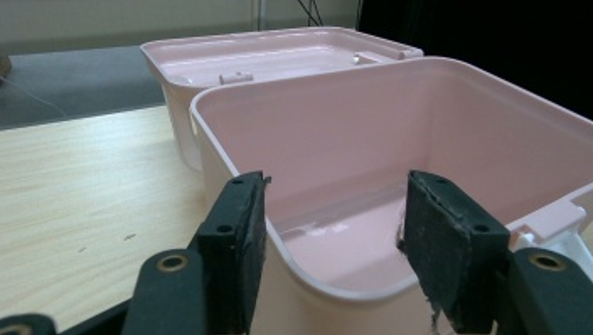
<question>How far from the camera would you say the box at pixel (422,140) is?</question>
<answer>32.8 cm</answer>
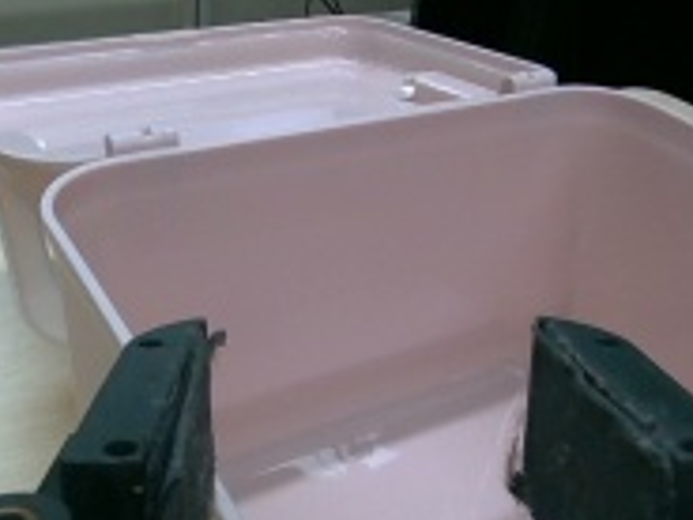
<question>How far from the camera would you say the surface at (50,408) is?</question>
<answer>31.4 cm</answer>
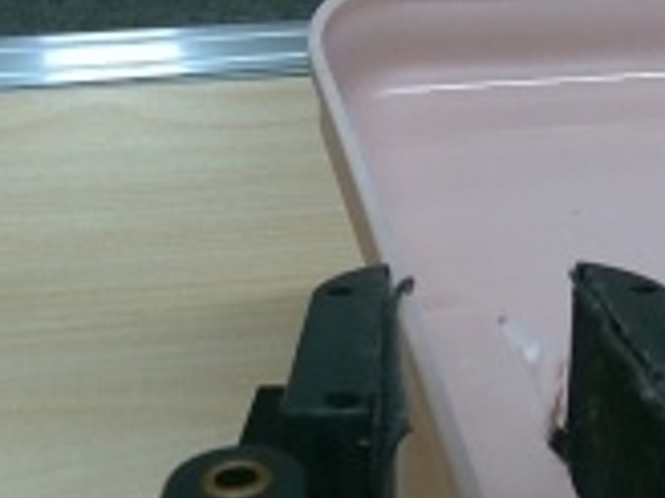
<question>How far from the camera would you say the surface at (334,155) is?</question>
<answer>15.2 cm</answer>
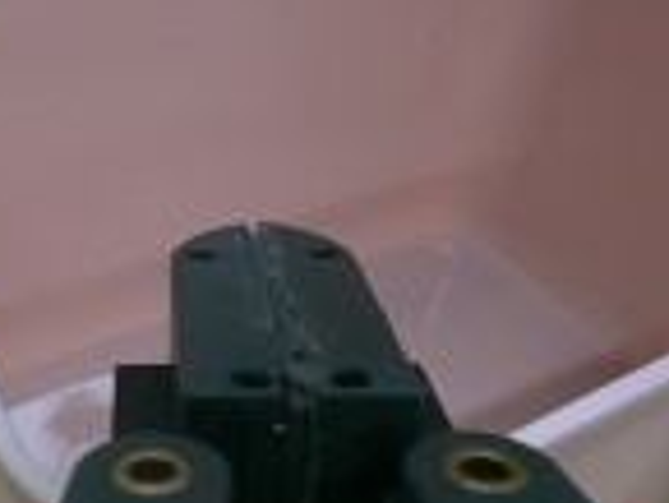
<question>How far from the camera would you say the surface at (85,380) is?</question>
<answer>27.2 cm</answer>
